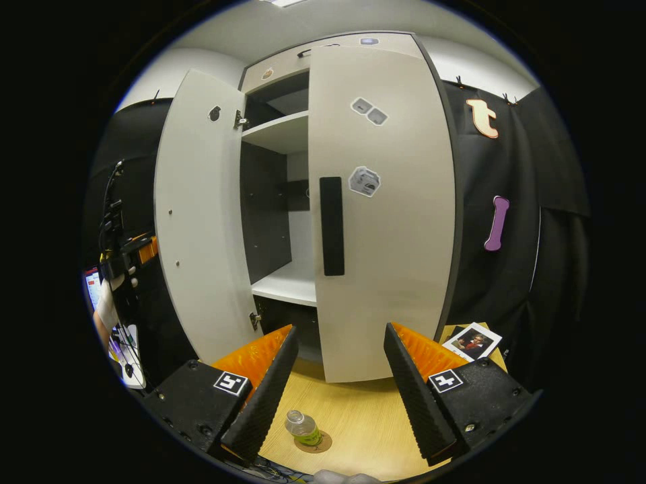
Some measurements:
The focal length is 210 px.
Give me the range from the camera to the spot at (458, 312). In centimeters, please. About 81.4 cm.
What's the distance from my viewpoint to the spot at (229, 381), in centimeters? About 6.1 cm.
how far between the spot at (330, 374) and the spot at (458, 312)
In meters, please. About 0.801 m.
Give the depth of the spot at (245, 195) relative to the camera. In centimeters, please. About 54.2 cm.
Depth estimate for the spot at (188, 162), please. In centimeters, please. About 32.8 cm.
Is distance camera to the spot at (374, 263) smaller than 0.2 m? No.
